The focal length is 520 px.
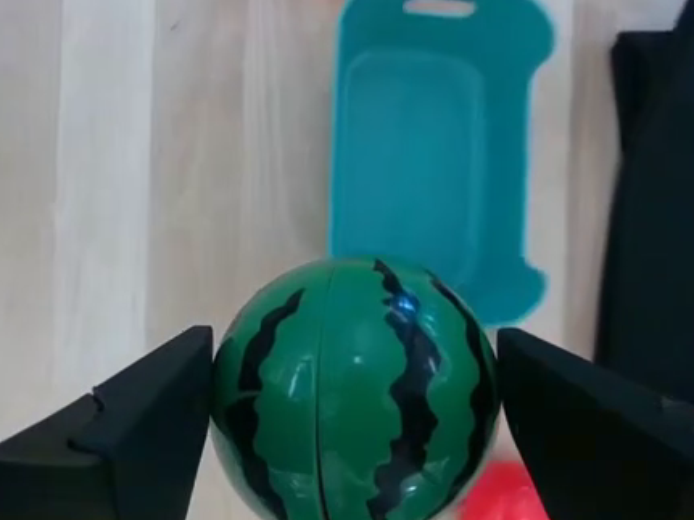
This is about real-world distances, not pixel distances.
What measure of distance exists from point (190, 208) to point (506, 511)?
0.223m

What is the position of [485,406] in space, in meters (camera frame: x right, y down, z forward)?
(0.025, 0.026, 0.095)

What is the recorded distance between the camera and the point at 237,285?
0.278m

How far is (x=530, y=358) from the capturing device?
9.4 centimetres

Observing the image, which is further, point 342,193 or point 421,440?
point 342,193

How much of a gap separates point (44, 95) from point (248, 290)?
147 mm

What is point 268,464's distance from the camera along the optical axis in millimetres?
88

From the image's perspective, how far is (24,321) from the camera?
0.848 feet

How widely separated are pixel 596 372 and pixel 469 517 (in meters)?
0.212

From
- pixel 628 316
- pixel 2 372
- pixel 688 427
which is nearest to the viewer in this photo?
pixel 688 427

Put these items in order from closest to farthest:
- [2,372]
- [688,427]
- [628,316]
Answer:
[688,427] < [2,372] < [628,316]

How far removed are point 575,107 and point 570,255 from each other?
87 millimetres

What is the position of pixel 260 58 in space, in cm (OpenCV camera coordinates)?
(-4.8, -10.9, 28.1)

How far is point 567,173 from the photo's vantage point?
0.314m

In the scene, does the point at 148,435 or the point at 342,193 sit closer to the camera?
the point at 148,435

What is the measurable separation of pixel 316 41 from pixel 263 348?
9.39 inches

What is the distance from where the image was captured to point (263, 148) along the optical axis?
0.923 feet

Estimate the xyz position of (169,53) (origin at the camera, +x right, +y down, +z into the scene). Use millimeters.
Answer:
(-95, -110, 273)

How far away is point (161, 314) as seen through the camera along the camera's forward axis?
0.271 m

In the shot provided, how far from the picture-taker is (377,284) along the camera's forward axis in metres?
0.096

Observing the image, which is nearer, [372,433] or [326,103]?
[372,433]

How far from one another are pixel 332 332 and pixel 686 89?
29.6 centimetres

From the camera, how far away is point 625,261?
1.006 ft
